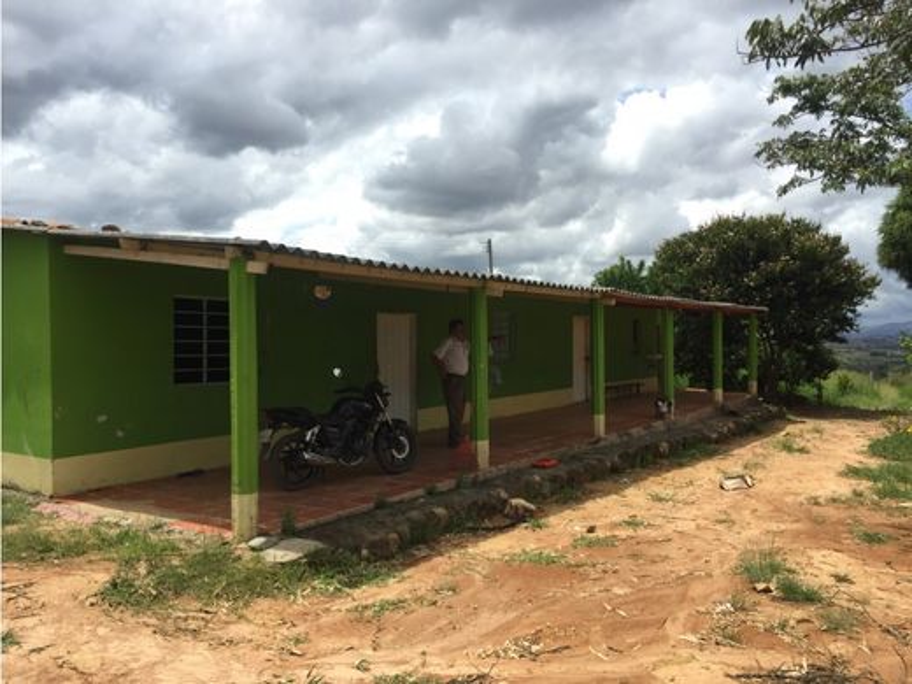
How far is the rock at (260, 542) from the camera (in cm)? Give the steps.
Endpoints: (246, 544), (279, 540)
Actual span ≈ 25.4 cm
Apparent span = sqrt((279 - 246)^2 + (544 - 540)^2) = 33 px
Focal length ≈ 810 px
Distance from the camera = focal length * actual span / apparent span = 810 * 25.4 / 33 = 623.5 cm
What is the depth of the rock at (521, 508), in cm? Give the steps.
Endpoints: (504, 506), (538, 511)
Actual span ≈ 34.5 cm
Apparent span = sqrt((538 - 504)^2 + (511 - 506)^2) = 34 px
Distance from the camera = focal length * actual span / apparent span = 810 * 34.5 / 34 = 821.9 cm
